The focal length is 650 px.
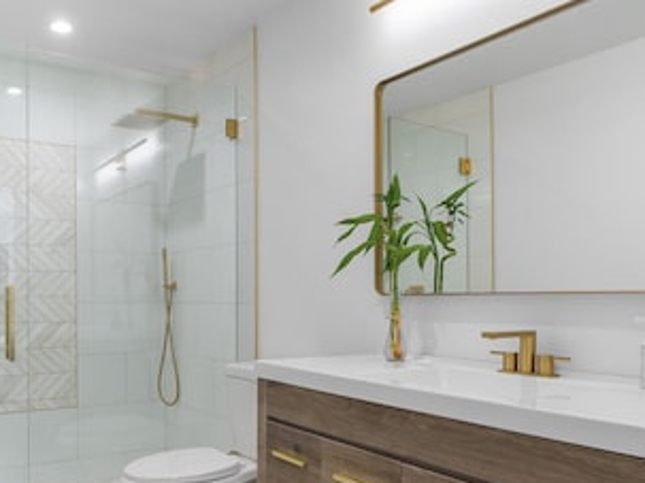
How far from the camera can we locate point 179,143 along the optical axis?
10.6 ft

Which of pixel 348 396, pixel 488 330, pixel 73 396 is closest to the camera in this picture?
pixel 348 396

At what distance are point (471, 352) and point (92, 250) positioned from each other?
1859 millimetres

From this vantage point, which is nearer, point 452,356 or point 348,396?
point 348,396

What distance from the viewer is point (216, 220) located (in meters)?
3.18

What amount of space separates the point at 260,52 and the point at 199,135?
0.50 m

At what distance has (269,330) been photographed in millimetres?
2899

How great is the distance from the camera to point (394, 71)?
2.38 metres

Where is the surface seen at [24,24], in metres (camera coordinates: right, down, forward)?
(-1.37, -1.00, 2.88)

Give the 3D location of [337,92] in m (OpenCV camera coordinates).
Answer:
(0.04, -0.57, 2.61)

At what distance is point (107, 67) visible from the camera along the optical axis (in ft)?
10.0

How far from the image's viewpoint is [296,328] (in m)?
2.74

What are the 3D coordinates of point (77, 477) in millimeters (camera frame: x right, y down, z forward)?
(-1174, 1135, 2876)

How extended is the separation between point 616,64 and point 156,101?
2099mm

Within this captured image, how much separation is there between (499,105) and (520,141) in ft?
0.45

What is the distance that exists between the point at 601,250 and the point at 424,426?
2.28 feet

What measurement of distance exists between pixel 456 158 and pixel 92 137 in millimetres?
1769

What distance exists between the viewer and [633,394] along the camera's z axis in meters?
1.51

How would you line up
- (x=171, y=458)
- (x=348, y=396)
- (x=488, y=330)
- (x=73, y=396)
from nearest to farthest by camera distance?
(x=348, y=396) < (x=488, y=330) < (x=171, y=458) < (x=73, y=396)

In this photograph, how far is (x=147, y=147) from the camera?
3.19 metres

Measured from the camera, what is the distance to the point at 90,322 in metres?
3.00

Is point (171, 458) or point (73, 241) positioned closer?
point (171, 458)

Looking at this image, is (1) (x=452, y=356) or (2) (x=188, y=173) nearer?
(1) (x=452, y=356)
